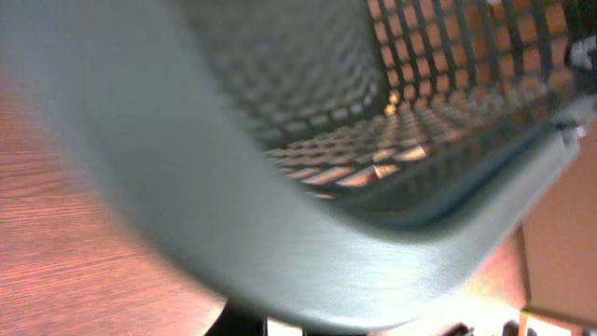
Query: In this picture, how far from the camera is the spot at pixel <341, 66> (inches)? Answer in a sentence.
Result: Looking through the camera, the spot at pixel <341, 66> is about 16.4 in away.
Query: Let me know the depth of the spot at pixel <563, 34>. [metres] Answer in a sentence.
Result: The spot at pixel <563, 34> lies at roughly 0.282 m from the camera.
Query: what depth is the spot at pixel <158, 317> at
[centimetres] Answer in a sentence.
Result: The camera is separated from the spot at pixel <158, 317> by 28.1 cm.
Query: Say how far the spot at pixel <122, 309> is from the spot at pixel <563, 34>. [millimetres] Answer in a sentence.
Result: The straight-line distance between the spot at pixel <122, 309> and the spot at pixel <563, 34> is 477 mm.
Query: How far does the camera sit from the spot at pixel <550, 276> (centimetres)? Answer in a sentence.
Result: The estimated depth of the spot at pixel <550, 276> from the camera is 75.9 cm.
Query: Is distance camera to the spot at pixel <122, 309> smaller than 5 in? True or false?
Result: False
